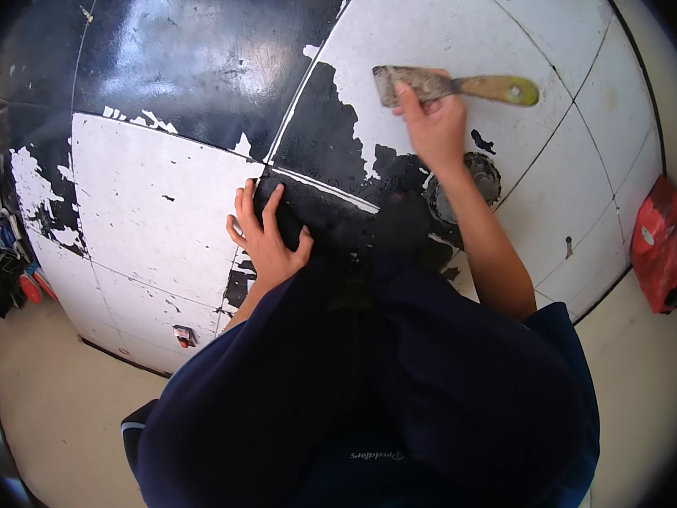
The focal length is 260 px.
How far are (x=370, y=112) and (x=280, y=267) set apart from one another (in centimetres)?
25.4

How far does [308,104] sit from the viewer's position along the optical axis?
29.2 centimetres

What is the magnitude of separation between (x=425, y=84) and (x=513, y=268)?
250 mm

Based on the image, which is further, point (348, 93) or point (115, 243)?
point (115, 243)

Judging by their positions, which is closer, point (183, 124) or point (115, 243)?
point (183, 124)

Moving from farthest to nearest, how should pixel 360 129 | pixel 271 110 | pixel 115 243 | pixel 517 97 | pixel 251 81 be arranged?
pixel 115 243 > pixel 360 129 > pixel 271 110 > pixel 251 81 > pixel 517 97

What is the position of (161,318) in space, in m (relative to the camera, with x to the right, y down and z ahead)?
(-0.527, 0.195, 0.624)

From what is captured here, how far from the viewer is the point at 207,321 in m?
0.629

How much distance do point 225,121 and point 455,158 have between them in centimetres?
29.6

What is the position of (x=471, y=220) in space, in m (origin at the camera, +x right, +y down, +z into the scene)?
(0.160, -0.039, 0.281)

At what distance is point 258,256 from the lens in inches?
15.12

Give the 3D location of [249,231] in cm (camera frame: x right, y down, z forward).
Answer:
(-13.2, -3.2, 36.8)

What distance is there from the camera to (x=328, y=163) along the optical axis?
355mm

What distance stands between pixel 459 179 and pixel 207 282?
1.702 ft

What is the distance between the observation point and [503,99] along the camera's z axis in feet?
0.561

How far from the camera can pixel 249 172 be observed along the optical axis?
0.351 m

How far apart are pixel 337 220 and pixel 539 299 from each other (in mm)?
762

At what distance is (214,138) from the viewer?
0.306 m

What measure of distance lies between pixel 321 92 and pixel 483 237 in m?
0.270

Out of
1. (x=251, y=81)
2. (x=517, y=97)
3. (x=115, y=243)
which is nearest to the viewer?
(x=517, y=97)

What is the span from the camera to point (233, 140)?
31.3 centimetres

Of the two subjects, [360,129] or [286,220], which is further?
[286,220]

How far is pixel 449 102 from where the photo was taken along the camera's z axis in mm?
227
